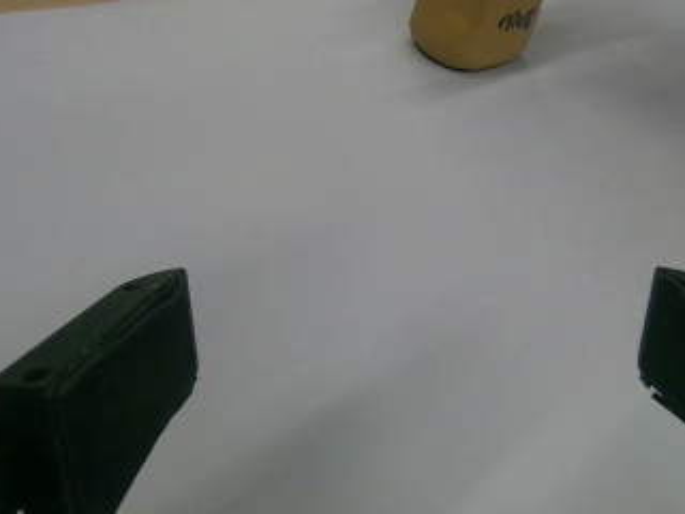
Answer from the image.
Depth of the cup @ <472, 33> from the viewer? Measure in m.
0.280 m

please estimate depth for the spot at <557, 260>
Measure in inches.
7.7 in

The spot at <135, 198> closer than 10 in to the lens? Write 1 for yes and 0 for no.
1

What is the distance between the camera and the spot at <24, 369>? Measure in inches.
2.4 in

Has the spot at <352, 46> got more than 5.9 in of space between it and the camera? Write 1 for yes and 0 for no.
1

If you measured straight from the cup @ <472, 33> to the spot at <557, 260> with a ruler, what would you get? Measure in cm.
16.3 cm

